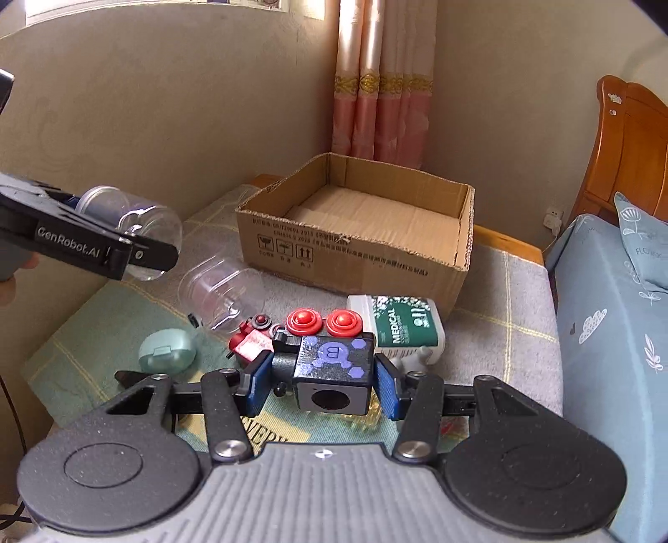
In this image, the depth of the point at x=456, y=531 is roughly 1.3 in.
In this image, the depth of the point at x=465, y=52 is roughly 35.3 in.
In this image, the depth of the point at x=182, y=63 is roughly 13.2 in.
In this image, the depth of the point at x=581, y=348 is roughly 24.4 in.
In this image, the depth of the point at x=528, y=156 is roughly 40.6 in.
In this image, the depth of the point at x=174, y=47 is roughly 12.0 in.
